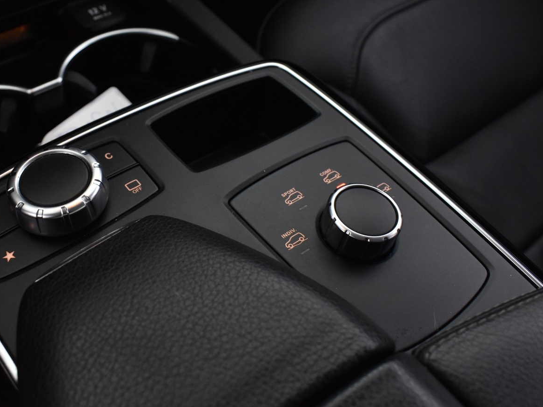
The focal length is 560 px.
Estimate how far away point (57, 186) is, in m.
0.253
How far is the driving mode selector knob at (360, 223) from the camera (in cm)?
26.0
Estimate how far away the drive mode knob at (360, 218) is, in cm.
26.0
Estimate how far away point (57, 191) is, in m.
0.253
